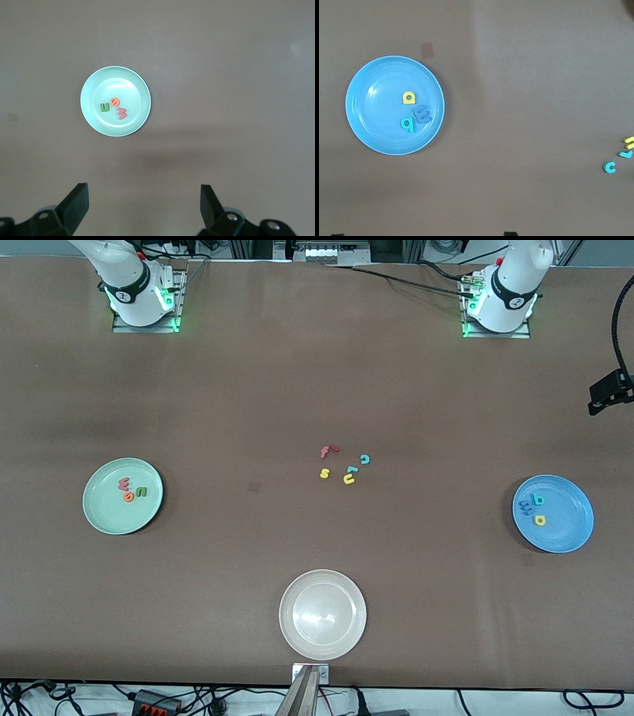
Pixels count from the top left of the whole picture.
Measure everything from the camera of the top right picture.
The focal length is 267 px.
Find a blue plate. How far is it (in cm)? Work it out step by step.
Pixel: (379, 121)
Endpoints: (345, 105), (445, 105)
Size in the image = 445 − 345 = 100 px
Physical size ≈ 19.8 cm
Depth = focal length × physical size / size in the image = 267 × 19.8 / 100 = 52.9 cm
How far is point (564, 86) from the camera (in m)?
0.549
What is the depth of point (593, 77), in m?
0.547
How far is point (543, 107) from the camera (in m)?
0.555
